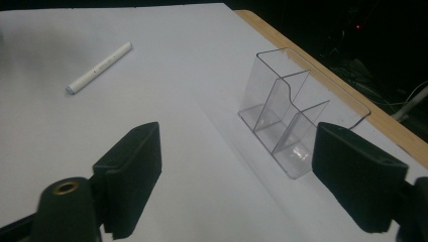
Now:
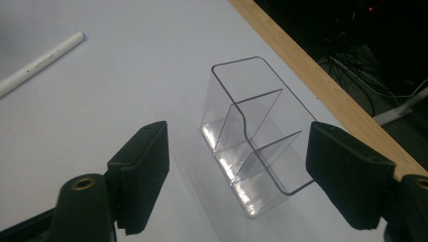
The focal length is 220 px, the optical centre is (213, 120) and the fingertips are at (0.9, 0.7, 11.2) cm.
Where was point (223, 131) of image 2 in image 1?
[263, 112]
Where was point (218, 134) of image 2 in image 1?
[257, 116]
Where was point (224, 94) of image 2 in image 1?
[270, 72]
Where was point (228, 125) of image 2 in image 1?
[272, 98]
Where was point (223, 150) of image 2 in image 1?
[262, 129]
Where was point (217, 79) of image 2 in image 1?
[263, 61]
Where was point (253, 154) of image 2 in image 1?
[298, 115]
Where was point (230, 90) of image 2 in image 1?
[275, 69]
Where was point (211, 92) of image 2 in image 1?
[255, 75]
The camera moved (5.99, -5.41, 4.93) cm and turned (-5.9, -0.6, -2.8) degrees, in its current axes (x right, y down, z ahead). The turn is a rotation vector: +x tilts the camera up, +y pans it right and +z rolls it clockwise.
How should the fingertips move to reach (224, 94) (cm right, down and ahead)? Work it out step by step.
In image 1: (270, 72)
Lens distortion: small
Without the rotation = (270, 72) rotated by (5.9, 0.6, 2.8) degrees = (277, 50)
Disparity in x = 277 - 224 = 53 px
Pixels from centre = 277 - 213 = 64 px
Depth = (focal length * move right - pixels from centre * move ahead) / disparity = (220 * 5.99 - 64 * 4.93) / 53 = (1317.8 - 315.52) / 53 = 1002.28 / 53 = 18.9 cm
Right of the camera = (x - centre x) * depth / focal length = (224 - 213) * 18.9 / 220 = 0.9 cm
Down from the camera = (y - centre y) * depth / focal length = (94 - 120) * 18.9 / 220 = -2.2 cm
From the fingertips = (right, down, depth) - fingertips = (0.9, -2.2, 18.9) - (0.9, 0.7, 11.2) = (0.0, -2.9, 7.7) cm
Between the fingers? no
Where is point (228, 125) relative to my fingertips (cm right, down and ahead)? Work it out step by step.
In image 1: (272, 98)
Lens distortion: small
Without the rotation = (272, 98) rotated by (5.9, 0.6, 2.8) degrees = (277, 78)
Disparity in x = 277 - 228 = 49 px
Pixels from centre = 277 - 213 = 64 px
Depth = (focal length * move right - pixels from centre * move ahead) / disparity = (220 * 5.99 - 64 * 4.93) / 49 = (1317.8 - 315.52) / 49 = 1002.28 / 49 = 20.5 cm
Right of the camera = (x - centre x) * depth / focal length = (228 - 213) * 20.5 / 220 = 1.4 cm
Down from the camera = (y - centre y) * depth / focal length = (125 - 120) * 20.5 / 220 = 0.5 cm
From the fingertips = (right, down, depth) - fingertips = (1.4, 0.5, 20.5) - (0.9, 0.7, 11.2) = (0.5, -0.2, 9.3) cm
Between the fingers? no
